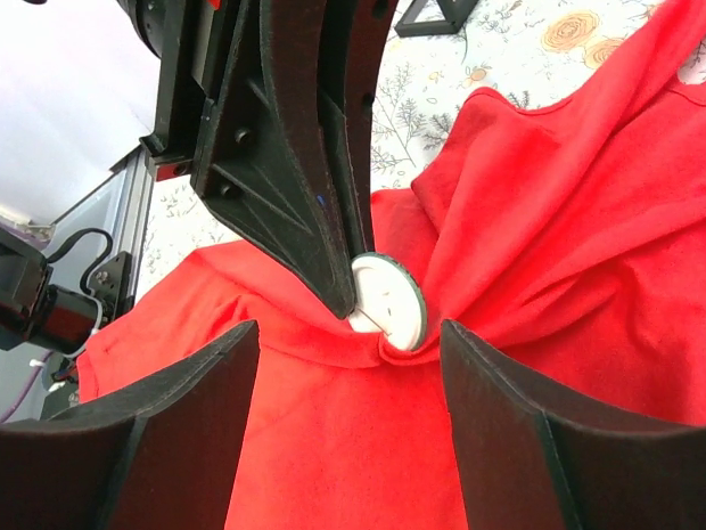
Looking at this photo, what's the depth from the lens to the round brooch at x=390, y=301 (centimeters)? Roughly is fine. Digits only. 17
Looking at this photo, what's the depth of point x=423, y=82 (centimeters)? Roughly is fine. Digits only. 38
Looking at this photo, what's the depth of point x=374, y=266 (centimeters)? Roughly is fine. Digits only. 17
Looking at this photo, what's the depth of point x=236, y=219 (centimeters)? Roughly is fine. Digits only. 19
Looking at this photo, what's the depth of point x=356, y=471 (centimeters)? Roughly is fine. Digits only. 24
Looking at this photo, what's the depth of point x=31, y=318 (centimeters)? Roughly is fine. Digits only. 41
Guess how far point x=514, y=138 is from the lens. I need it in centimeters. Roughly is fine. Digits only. 24
